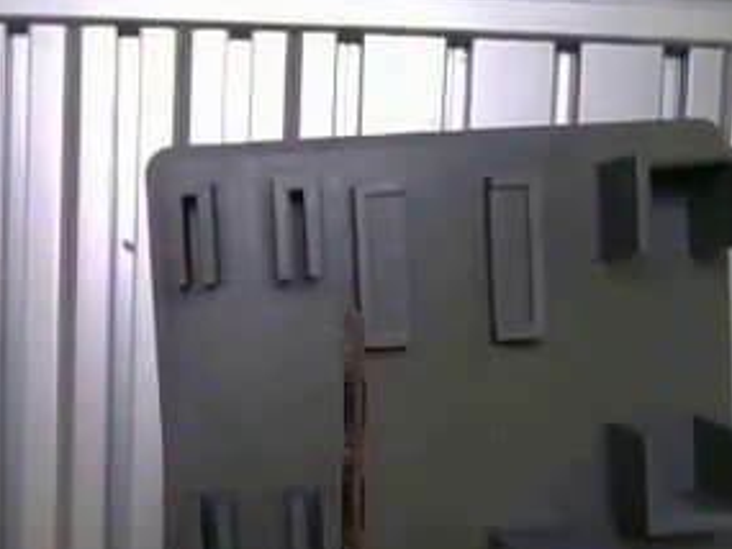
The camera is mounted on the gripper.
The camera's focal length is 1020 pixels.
Could you tell me how far apart the surface at 674,32 and the surface at 479,98 really are? Use a full sentence.
=> A straight line from the surface at 674,32 to the surface at 479,98 would be 7.5 cm long.
Work out how far the surface at 674,32 is from the camera's viewpoint. Use a full sentence.
=> Seen from the camera, the surface at 674,32 lies at a depth of 38.4 cm.
Quick one: depth of the surface at 75,116? Use a full sentence.
=> The surface at 75,116 appears at a camera distance of 36.1 cm.
Using depth, how far is the surface at 247,486 from the surface at 330,229? Use a full sentence.
=> As the crow flies, the surface at 247,486 to the surface at 330,229 is 9.6 cm.
The surface at 383,416 is less than 20 cm from camera, true? Yes or no?
=> No.
